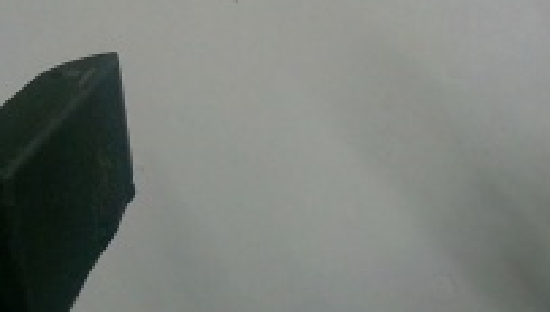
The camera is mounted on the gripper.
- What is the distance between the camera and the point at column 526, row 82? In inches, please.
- 5.6 in.
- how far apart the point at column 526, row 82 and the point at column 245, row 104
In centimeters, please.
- 7.7 cm.
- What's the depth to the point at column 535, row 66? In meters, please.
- 0.142 m.
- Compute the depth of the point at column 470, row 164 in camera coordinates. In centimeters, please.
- 14.1 cm.
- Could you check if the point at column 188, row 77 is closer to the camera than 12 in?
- Yes.
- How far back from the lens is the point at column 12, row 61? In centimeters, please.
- 21.3 cm.
